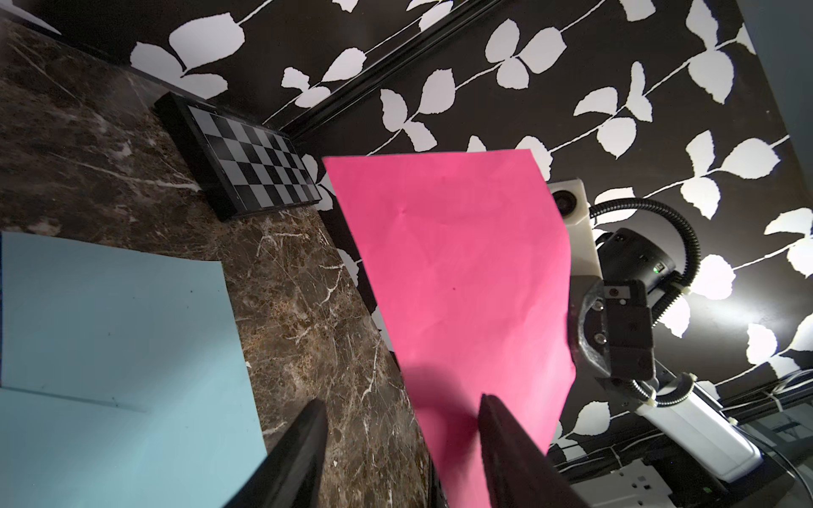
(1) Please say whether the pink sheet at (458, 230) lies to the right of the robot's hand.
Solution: Yes.
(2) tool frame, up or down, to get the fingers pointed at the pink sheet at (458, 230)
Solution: up
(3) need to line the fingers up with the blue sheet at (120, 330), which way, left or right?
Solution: left
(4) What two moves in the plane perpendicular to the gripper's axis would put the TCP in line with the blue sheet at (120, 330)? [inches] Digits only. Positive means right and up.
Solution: -7.7, -2.0
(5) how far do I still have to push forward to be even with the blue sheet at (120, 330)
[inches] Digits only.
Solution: 3.6
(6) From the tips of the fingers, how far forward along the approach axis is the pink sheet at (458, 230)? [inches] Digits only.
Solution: 1.6
